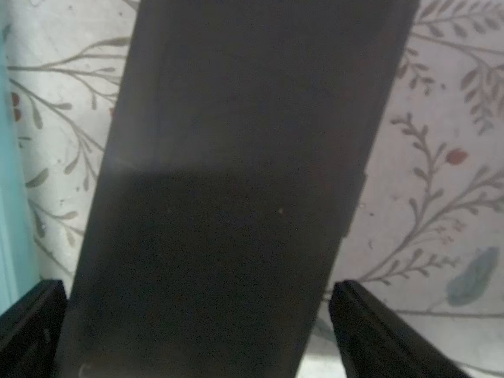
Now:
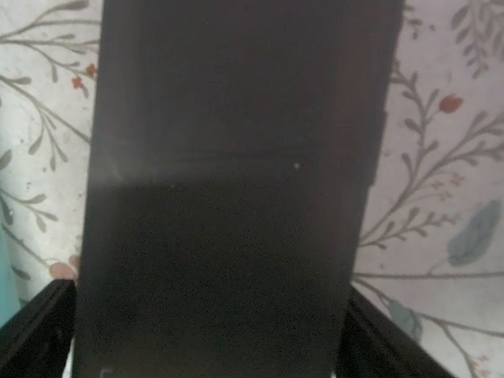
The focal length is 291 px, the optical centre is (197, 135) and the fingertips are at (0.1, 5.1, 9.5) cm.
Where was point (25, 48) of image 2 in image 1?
[68, 76]
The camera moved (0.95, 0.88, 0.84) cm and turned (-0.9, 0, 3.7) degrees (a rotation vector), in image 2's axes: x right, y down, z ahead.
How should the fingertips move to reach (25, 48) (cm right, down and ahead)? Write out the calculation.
Match in image 1: (68, 76)
Lens distortion: small
With the camera's turn undone = (68, 76) rotated by (0.9, 0, -3.7) degrees = (64, 80)
Parallax in x = 64 - 25 = 39 px
Pixels from centre = 64 - 197 = -133 px
Depth = (focal length · move right - pixels from centre · move ahead) / parallax = (291 · 0.95 - (-133) · 0.84) / 39 = (276.45 - (-111.72)) / 39 = 388.17 / 39 = 10.0 cm
Right of the camera ≈ -5.9 cm
Down from the camera ≈ -2.8 cm
From the fingertips = (right, down, depth) - fingertips = (-5.9, -2.8, 10.0) - (0.1, 5.1, 9.5) = (-6.0, -7.9, 0.5) cm
If I closed now, would that point be between the fingertips? no
